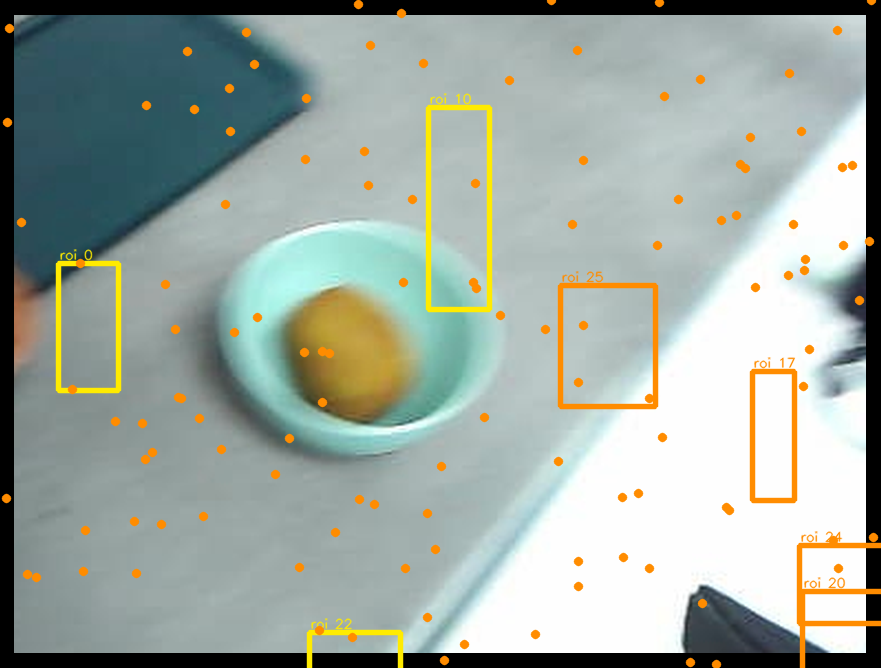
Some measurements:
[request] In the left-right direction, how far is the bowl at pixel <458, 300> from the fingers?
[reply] 67 mm right
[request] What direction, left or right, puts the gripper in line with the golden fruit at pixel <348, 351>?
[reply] Right
